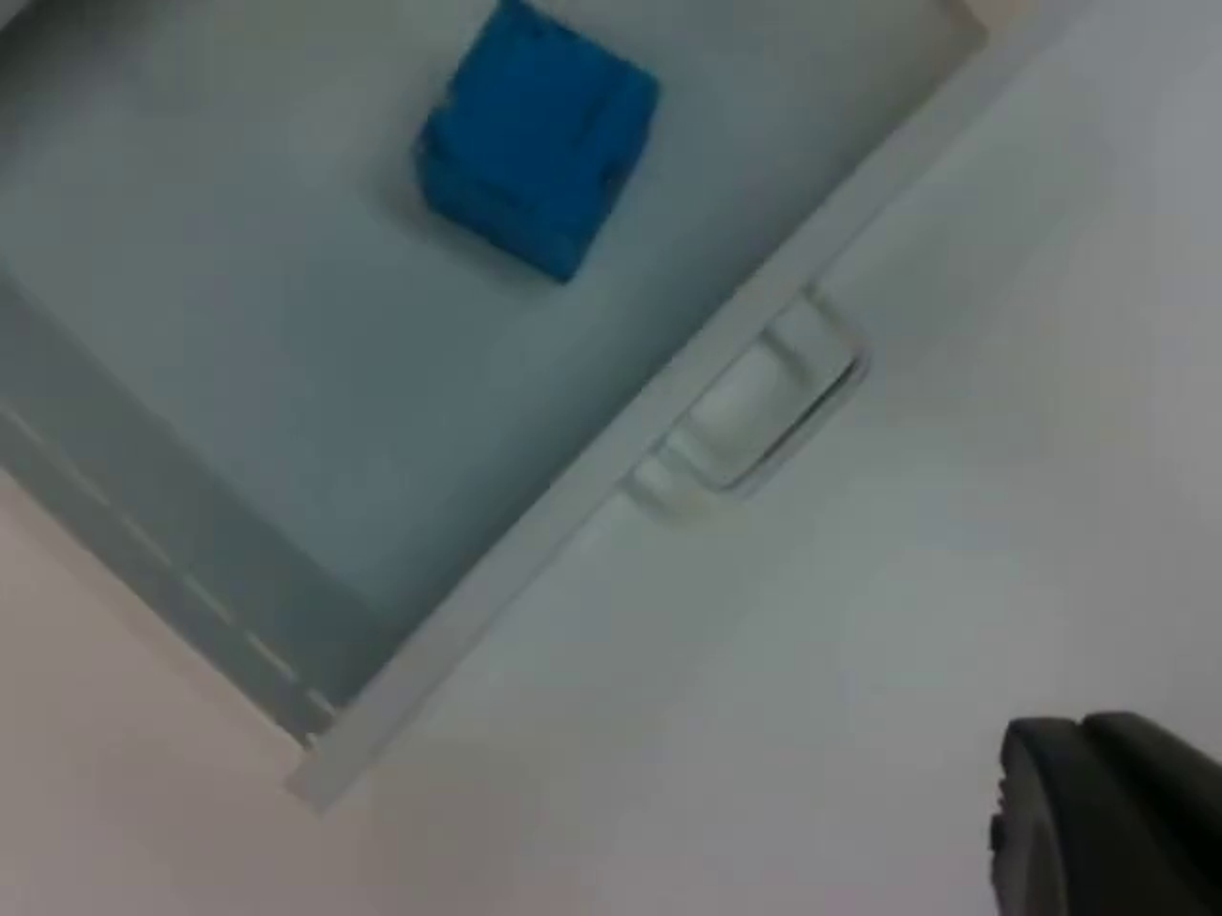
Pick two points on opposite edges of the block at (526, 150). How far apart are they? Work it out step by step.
Physical size ≈ 6.4 cm
Endpoints: (478, 235), (591, 40)
Apparent size = √((591 − 478)² + (235 − 40)²) = 225 px
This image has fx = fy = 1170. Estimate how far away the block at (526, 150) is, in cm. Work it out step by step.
Depth = focal length × physical size / apparent size = 1170 × 6.4 / 225 = 33.3 cm
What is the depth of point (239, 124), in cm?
36.5
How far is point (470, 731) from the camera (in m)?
0.341
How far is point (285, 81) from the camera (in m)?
0.367
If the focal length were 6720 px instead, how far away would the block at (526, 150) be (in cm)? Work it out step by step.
Depth = focal length × physical size / apparent size = 6720 × 6.4 / 225 = 191.1 cm
